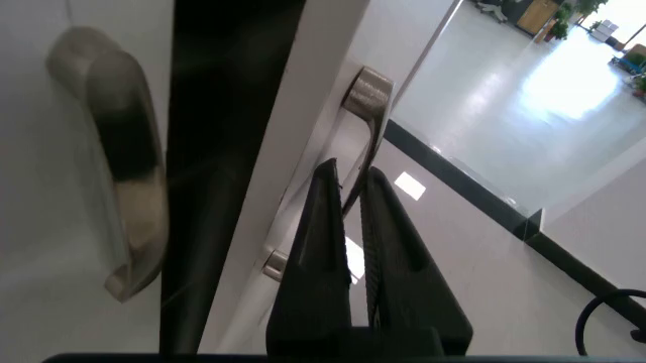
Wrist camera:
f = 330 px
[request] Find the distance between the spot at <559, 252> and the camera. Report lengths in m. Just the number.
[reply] 1.222
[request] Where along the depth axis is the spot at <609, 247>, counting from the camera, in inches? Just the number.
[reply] 46.0
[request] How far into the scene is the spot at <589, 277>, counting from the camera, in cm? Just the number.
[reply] 118.6
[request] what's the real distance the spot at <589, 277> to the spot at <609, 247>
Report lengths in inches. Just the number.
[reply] 5.0
